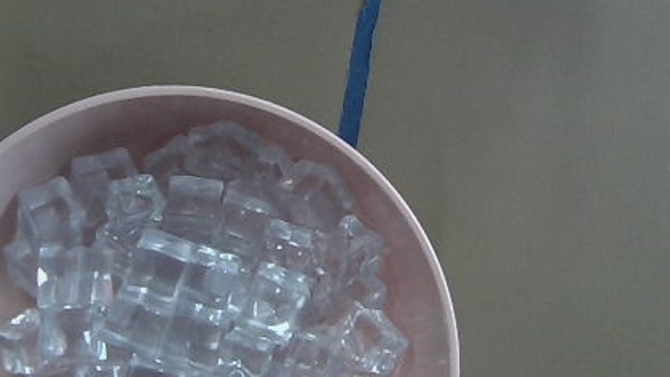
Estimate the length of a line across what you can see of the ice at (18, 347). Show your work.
True size ≈ 2.4 cm
Opposite edges: (16, 316), (20, 375)
Size in pixels = √((20 - 16)² + (375 - 316)²) = 59 px
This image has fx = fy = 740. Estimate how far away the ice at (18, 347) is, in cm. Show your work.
Distance = focal length × true size / size in pixels = 740 × 2.4 / 59 = 30.1 cm
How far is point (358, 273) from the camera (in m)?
0.314
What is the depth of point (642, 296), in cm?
35.9
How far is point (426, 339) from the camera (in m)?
0.293
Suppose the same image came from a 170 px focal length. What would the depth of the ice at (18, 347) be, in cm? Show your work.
Distance = focal length × true size / size in pixels = 170 × 2.4 / 59 = 6.9 cm
